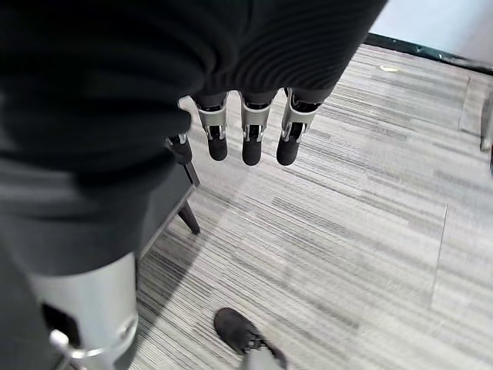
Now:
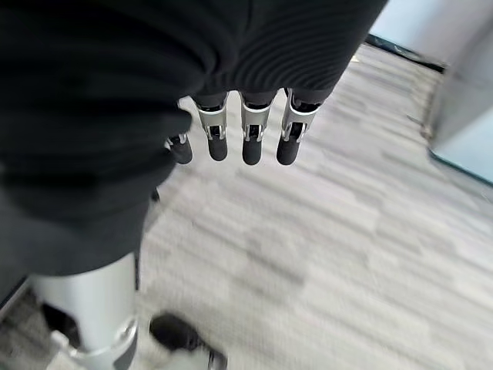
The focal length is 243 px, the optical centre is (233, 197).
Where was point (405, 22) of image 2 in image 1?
[448, 28]
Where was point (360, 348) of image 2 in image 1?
out of view
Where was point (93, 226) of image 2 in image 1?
on the gripper
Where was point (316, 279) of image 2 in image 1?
[371, 322]
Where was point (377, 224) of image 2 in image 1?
[438, 256]
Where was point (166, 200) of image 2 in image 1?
[206, 233]
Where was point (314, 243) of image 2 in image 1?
[366, 280]
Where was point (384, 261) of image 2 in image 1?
[450, 300]
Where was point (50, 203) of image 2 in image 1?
on the gripper
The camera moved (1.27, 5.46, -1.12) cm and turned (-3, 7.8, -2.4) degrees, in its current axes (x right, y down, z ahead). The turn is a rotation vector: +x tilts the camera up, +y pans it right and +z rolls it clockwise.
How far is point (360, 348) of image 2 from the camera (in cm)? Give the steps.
In image 1: out of view, so can't triangulate
Estimated depth: about 53.6 cm
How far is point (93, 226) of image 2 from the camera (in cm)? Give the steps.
In image 1: it moves with the camera, so can't triangulate
Estimated depth: about 5.6 cm
